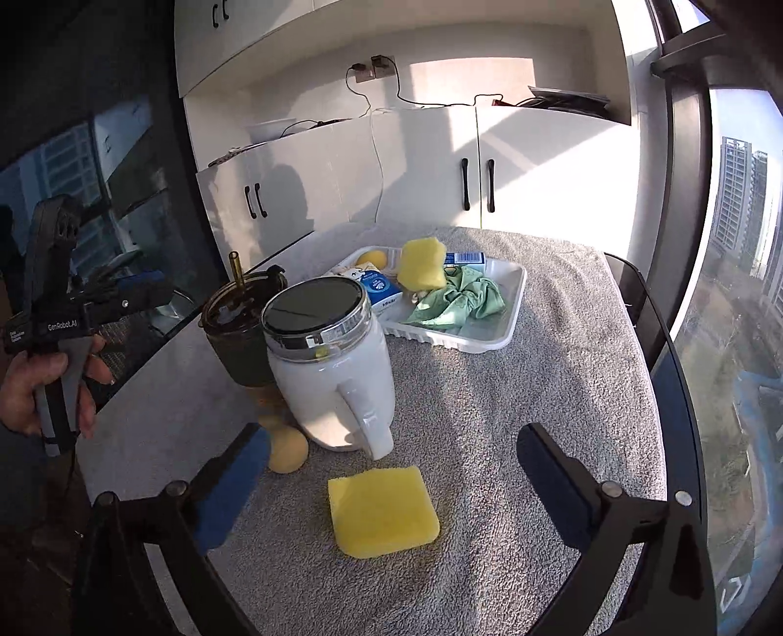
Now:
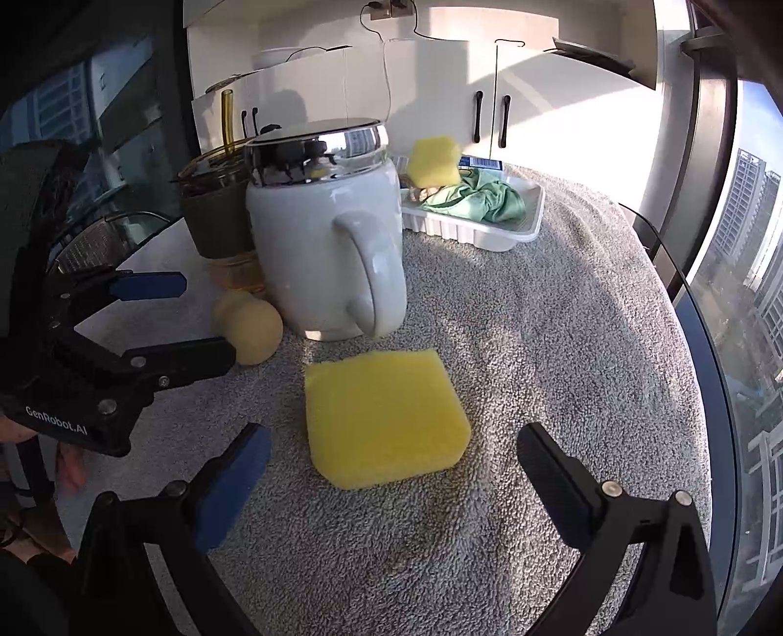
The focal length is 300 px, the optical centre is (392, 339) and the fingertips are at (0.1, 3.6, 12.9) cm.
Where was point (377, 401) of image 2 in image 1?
[377, 506]
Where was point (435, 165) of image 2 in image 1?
[422, 271]
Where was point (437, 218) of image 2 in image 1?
[425, 333]
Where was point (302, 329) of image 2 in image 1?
[322, 444]
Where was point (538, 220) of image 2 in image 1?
[514, 317]
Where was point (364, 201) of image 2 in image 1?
[358, 370]
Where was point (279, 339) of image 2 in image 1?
[306, 453]
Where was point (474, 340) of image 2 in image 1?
[453, 445]
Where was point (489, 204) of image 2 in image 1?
[471, 305]
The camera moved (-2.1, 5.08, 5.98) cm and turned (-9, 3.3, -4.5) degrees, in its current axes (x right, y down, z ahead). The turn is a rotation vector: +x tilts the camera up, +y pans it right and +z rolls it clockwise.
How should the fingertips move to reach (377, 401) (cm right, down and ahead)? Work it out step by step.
In image 1: (377, 506)
Lens distortion: too large to triangulate
Depth by eye ≈ 12.4 cm
Right of the camera = (x - centre x) · depth / focal length = (377 - 392) · 12.4 / 300 = -0.6 cm
Down from the camera = (y - centre y) · depth / focal length = (401 - 339) · 12.4 / 300 = 2.6 cm
Offset = (right, down, depth) - fingertips = (-0.6, 2.6, 12.4) - (0.1, 3.6, 12.9) = (-0.7, -1.0, -0.5) cm
Would closing now pinch that exact spot? maybe
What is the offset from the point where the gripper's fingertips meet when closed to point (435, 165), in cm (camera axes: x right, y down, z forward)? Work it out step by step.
In image 1: (422, 271)
Lens distortion: too large to triangulate
Depth by eye ≈ 27.4 cm
Right of the camera ≈ 4.5 cm
Down from the camera ≈ -18.3 cm
Offset = (right, down, depth) - fingertips = (4.5, -18.3, 27.4) - (0.1, 3.6, 12.9) = (4.4, -21.9, 14.5) cm
Would closing now pinch that exact spot? no
